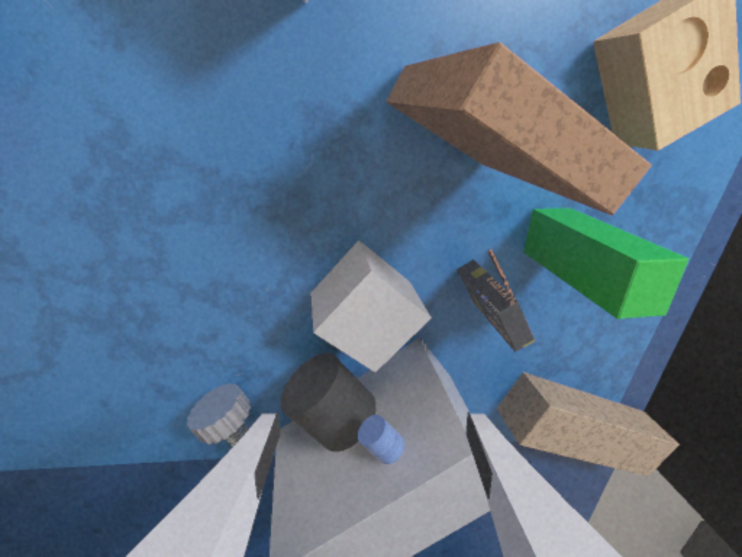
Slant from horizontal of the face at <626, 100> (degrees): 90 degrees
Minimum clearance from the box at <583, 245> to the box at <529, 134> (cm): 5 cm
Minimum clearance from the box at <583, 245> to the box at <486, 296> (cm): 3 cm
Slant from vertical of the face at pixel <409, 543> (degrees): 90 degrees
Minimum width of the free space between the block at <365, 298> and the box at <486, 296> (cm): 3 cm
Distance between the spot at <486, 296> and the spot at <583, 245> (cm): 6 cm
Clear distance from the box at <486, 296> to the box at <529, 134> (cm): 6 cm
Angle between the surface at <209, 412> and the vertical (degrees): 0 degrees
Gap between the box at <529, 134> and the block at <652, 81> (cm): 6 cm
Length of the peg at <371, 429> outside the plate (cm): 2 cm
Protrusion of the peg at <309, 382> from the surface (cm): 4 cm
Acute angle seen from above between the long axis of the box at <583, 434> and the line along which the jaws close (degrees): 26 degrees
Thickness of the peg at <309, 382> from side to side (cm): 5 cm
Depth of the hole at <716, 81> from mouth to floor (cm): 1 cm
